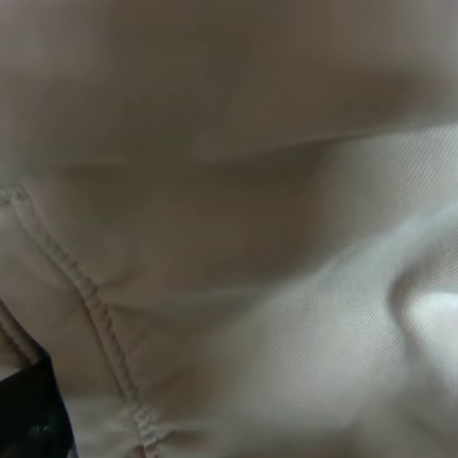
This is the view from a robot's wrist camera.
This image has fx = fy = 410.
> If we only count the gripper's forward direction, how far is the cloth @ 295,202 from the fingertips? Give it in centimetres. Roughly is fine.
1 cm.
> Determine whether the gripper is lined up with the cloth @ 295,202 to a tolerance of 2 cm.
No.
